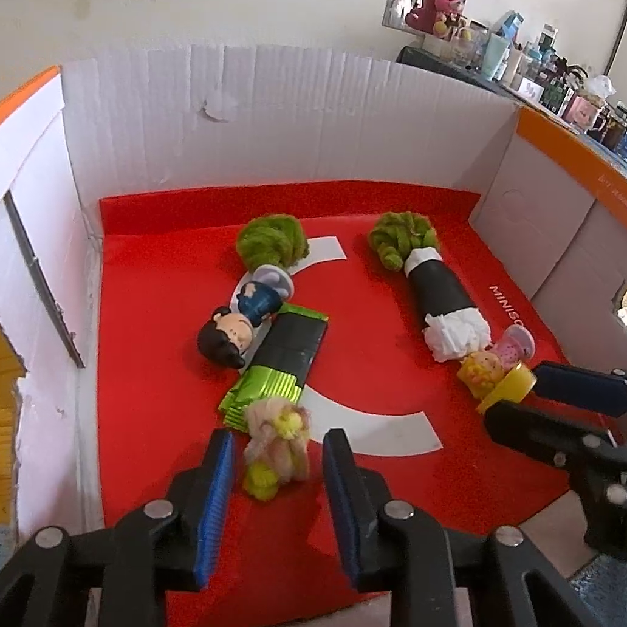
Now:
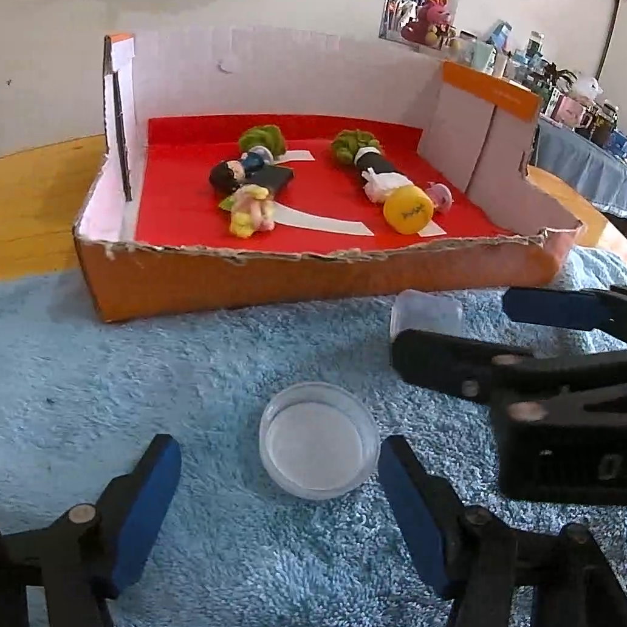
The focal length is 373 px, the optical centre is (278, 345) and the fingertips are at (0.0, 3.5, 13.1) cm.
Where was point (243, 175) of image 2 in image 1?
[250, 337]
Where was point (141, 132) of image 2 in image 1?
[91, 220]
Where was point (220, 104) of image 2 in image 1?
[207, 169]
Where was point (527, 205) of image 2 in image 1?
[614, 346]
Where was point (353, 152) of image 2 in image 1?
[404, 256]
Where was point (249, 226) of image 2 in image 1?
[274, 487]
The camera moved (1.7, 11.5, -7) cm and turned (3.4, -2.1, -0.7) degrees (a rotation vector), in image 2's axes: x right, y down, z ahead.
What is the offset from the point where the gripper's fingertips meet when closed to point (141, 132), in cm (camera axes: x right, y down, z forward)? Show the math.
In image 1: (91, 220)
Lens distortion: too large to triangulate
Depth ≈ 25.3 cm
Right of the camera ≈ -11.2 cm
Down from the camera ≈ -17.3 cm
From the fingertips = (right, down, depth) - fingertips = (-11.2, -17.3, 25.3) - (0.0, 3.5, 13.1) = (-11.2, -20.8, 12.2) cm
Is that point where the fingertips would close? no
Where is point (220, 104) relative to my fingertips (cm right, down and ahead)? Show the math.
In image 1: (207, 169)
Lens distortion: too large to triangulate
Depth ≈ 25.6 cm
Right of the camera ≈ -4.7 cm
Down from the camera ≈ -19.7 cm
From the fingertips = (right, down, depth) - fingertips = (-4.7, -19.7, 25.6) - (0.0, 3.5, 13.1) = (-4.7, -23.2, 12.5) cm
Is that point where the fingertips would close? no
